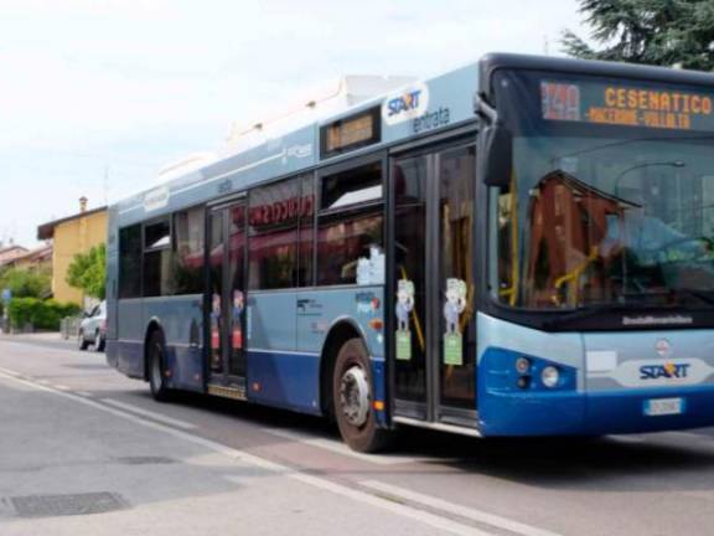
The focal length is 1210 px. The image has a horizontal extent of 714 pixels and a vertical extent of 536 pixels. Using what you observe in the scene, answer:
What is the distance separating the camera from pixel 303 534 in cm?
730

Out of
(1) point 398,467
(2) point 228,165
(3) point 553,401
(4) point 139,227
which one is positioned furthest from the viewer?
(4) point 139,227

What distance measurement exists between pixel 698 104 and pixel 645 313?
175 centimetres

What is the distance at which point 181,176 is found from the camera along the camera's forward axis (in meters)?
16.2

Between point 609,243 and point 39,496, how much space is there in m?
4.56

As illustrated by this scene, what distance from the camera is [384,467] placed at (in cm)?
1009

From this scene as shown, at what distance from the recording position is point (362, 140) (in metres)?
10.9

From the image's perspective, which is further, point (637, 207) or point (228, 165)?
point (228, 165)

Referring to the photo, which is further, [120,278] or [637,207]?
[120,278]

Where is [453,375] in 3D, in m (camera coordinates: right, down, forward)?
(0.73, 0.82, 9.24)

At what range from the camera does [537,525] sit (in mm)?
7354

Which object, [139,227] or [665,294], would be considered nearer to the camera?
[665,294]

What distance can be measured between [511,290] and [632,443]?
3596 millimetres

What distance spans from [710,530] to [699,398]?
1.96m

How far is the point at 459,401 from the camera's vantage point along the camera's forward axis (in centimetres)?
915

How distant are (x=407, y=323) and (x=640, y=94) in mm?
2598

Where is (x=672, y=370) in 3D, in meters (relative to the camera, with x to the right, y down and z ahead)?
(2.32, 0.75, 8.87)

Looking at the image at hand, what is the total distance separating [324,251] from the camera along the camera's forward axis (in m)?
11.6

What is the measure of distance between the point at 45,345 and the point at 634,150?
43.2 meters

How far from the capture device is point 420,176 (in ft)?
32.3

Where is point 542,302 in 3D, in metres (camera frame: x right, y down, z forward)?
(1.32, 0.24, 8.61)

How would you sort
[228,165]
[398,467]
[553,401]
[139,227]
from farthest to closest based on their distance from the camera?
1. [139,227]
2. [228,165]
3. [398,467]
4. [553,401]

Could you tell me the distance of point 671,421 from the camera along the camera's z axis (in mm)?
8883
